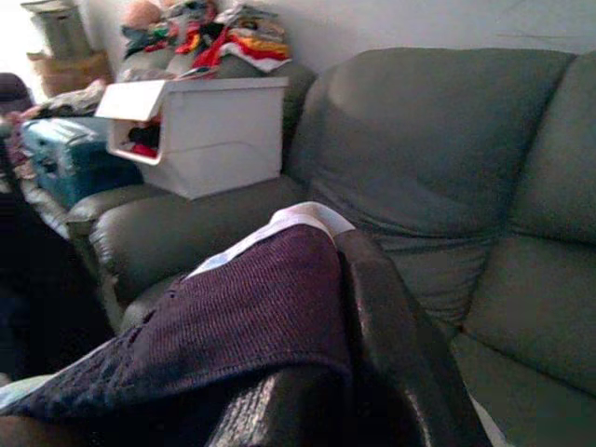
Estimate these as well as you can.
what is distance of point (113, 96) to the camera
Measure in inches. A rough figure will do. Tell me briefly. The depth is 38 inches.
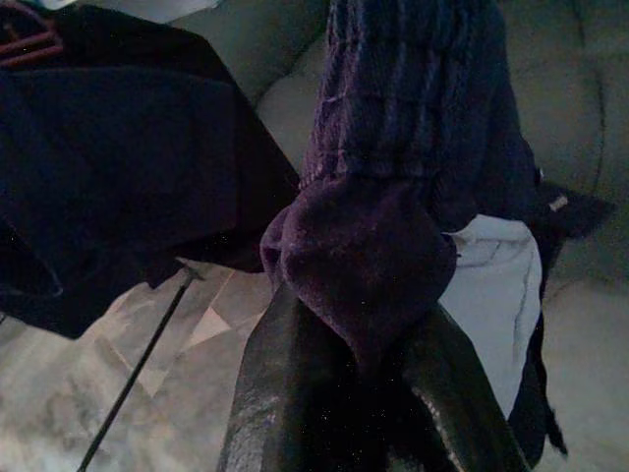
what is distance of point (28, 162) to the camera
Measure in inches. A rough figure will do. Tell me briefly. The depth is 14 inches.
